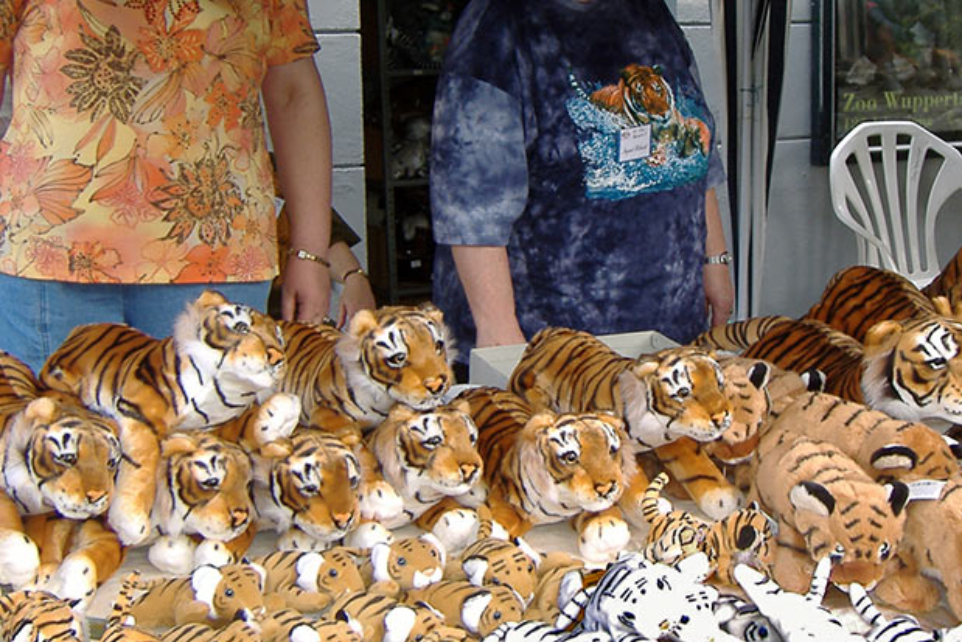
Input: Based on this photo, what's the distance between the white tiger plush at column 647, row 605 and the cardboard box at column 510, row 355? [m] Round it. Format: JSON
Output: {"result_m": 0.94}
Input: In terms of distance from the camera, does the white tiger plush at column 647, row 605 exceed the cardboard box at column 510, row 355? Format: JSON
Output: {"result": false}
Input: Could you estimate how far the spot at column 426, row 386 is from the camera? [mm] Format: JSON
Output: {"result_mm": 2186}
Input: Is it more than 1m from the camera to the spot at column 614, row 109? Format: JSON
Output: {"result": true}
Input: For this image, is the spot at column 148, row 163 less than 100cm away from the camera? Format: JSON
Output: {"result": false}
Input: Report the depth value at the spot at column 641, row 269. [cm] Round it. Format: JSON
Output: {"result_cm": 310}
